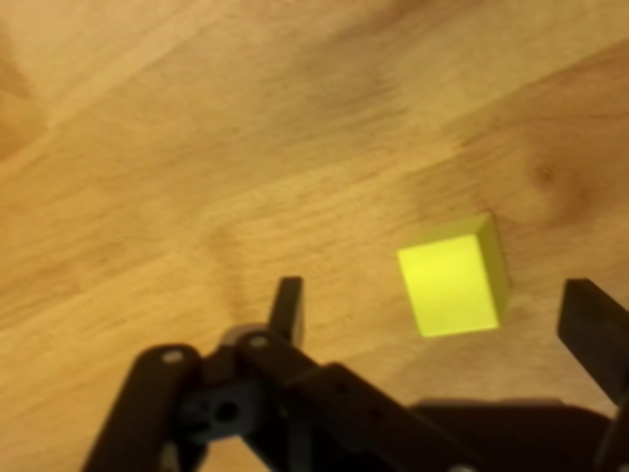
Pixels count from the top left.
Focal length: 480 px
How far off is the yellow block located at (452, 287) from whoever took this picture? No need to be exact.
6 inches
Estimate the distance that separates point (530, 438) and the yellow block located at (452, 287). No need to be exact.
3 inches
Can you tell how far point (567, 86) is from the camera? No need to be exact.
6 inches
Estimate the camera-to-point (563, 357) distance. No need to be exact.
7 inches
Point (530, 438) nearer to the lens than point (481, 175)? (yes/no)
yes
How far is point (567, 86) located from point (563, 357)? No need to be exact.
4 inches
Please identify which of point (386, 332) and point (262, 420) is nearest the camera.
point (262, 420)
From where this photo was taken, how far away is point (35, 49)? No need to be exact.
9 inches
